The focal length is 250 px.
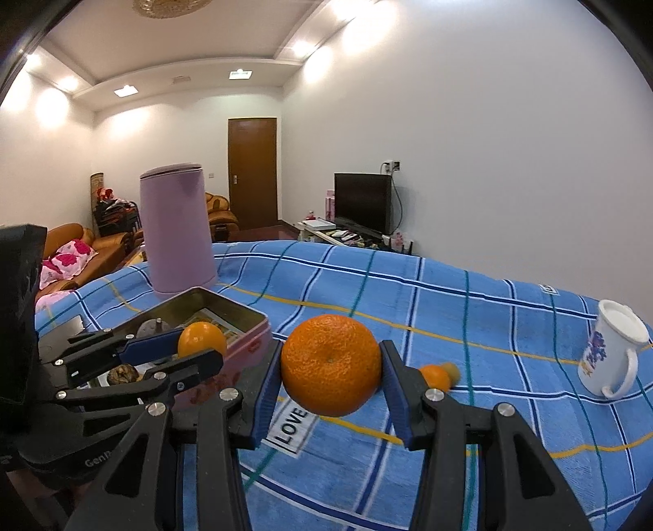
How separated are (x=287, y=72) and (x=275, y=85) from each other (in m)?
0.62

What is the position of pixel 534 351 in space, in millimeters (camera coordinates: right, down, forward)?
(277, 95, 245)

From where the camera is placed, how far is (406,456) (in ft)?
0.50

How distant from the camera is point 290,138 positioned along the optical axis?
3.52 metres

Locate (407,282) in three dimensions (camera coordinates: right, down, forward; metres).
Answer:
(0.115, 0.001, 0.358)

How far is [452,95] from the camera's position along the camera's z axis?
1076mm

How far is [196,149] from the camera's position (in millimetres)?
3343

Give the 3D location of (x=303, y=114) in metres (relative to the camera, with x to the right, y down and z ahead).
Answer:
(-0.368, -2.344, 2.939)

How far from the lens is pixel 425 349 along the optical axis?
0.27 metres

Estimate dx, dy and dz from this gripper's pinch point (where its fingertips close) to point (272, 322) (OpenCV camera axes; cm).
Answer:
(-7.9, 1.8, 19.9)

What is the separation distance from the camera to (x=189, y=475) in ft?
0.41

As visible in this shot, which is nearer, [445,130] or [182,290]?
[182,290]

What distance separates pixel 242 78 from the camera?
294.2 cm

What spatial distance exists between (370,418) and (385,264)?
0.25m

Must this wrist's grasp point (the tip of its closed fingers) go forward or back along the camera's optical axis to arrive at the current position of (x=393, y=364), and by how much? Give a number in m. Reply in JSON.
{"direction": "back", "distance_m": 0.033}

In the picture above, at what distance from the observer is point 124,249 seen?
2416mm

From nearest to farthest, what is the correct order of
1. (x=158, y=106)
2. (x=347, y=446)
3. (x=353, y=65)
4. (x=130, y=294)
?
(x=347, y=446) < (x=130, y=294) < (x=353, y=65) < (x=158, y=106)

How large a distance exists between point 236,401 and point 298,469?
0.399 ft

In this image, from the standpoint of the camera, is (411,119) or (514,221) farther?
(411,119)

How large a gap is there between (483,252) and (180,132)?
4.50 m

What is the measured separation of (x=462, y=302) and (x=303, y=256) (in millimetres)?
268

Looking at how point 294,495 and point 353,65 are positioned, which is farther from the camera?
point 353,65

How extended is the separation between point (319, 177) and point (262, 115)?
6.943 feet

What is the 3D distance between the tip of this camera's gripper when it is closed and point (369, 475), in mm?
107

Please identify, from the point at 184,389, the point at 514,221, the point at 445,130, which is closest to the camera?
the point at 184,389

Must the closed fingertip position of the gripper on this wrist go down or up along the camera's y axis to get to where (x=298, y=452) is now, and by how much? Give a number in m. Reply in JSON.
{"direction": "down", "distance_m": 0.094}

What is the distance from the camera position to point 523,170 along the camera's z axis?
0.87 meters
